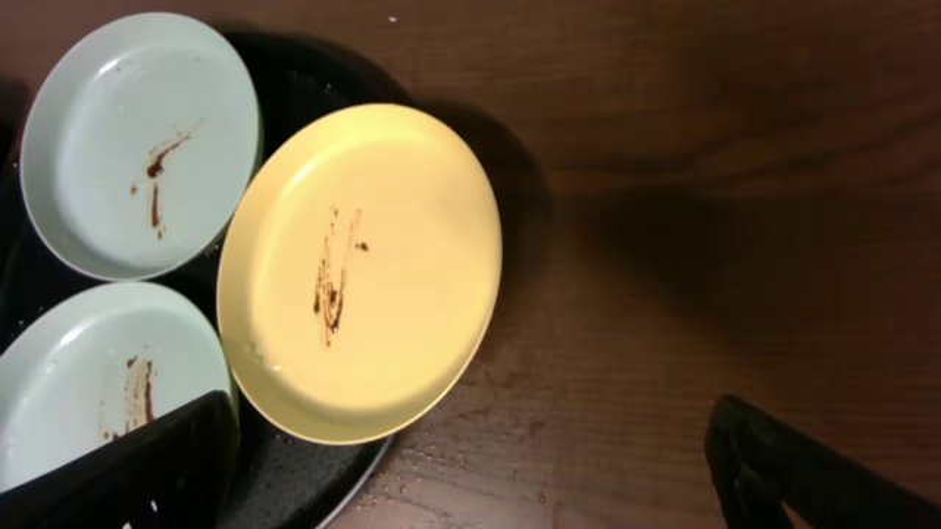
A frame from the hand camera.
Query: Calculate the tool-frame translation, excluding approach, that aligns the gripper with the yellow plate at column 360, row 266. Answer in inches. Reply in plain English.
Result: In gripper coordinates, pointing the fingers straight at the yellow plate at column 360, row 266 calls for a shift of 2.5 inches left and 1.9 inches down.
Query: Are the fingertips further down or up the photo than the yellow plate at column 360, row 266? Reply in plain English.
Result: The fingertips are further down in the photo.
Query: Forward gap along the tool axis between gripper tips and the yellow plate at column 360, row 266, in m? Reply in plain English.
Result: Projected onto the approach axis, the distance from the fingertips to the yellow plate at column 360, row 266 comes to 0.183 metres.
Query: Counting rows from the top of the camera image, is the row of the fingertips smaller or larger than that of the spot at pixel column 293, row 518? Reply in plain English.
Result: The row number is smaller for the fingertips.
